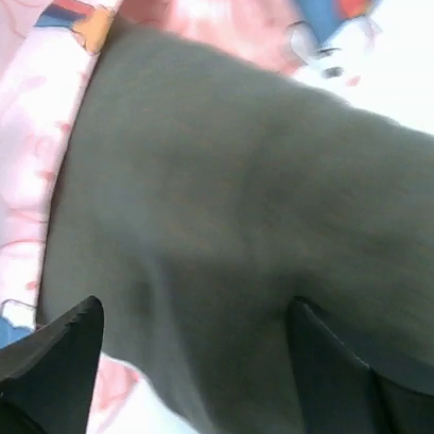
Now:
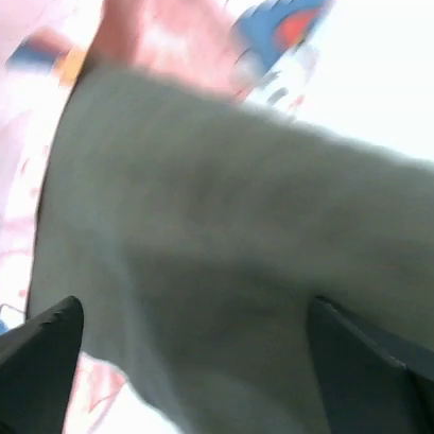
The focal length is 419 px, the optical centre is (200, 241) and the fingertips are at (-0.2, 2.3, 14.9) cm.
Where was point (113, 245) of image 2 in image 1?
[137, 239]
